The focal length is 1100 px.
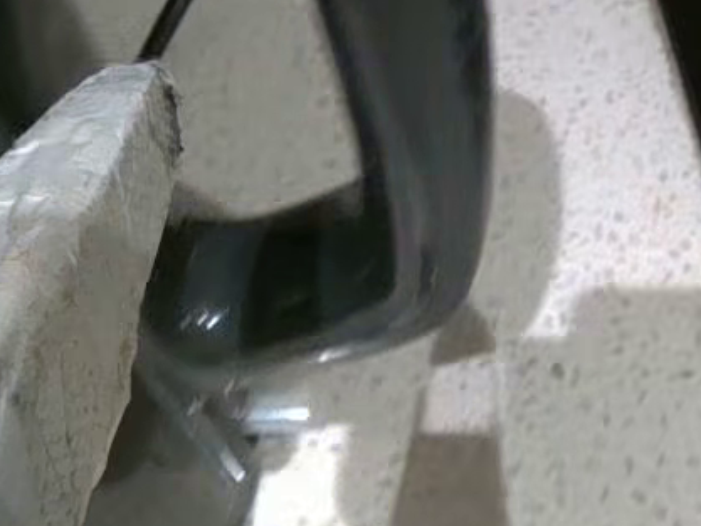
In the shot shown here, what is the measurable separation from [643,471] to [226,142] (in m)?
0.153

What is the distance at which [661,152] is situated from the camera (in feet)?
1.041

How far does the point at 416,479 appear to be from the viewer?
11.14 inches

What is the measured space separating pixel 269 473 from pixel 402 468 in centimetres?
3.3

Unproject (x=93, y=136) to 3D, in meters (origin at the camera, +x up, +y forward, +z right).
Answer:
(0.013, 0.117, -0.026)

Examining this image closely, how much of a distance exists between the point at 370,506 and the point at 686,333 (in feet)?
0.314

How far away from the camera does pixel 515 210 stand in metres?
0.313

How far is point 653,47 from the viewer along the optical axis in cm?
33.4

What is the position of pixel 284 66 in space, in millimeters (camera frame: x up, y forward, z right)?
(62, 342, -20)

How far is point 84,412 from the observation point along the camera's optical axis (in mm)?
108

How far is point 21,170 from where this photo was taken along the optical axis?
4.43 inches

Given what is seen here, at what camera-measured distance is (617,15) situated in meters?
0.340

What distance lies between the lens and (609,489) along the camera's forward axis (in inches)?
10.91

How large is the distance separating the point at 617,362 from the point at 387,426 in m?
0.063

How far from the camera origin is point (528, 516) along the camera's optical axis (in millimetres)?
276

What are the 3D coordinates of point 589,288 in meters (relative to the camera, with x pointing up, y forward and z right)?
(-0.007, 0.301, 0.067)
